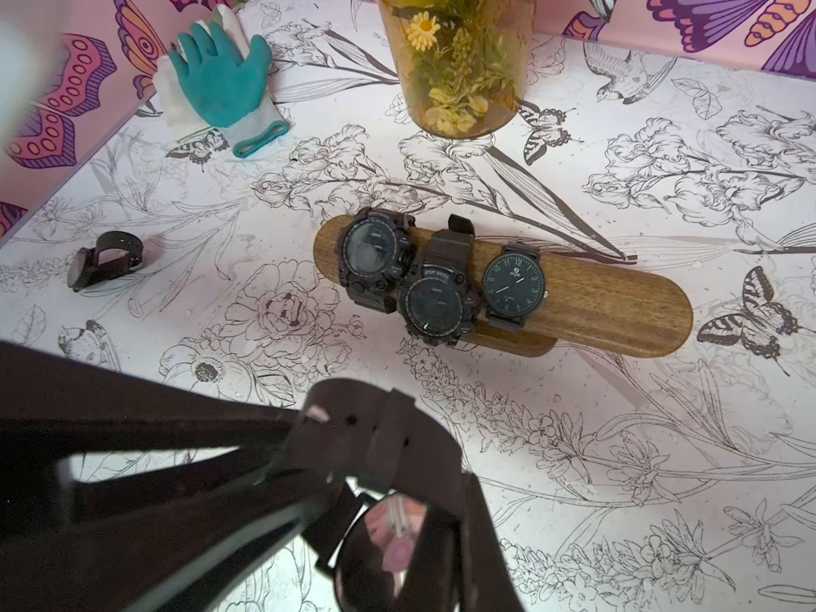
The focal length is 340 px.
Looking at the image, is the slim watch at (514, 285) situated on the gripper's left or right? right
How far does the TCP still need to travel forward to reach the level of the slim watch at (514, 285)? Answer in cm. 13.7
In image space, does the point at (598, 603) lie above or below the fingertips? below
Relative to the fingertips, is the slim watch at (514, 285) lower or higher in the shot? higher
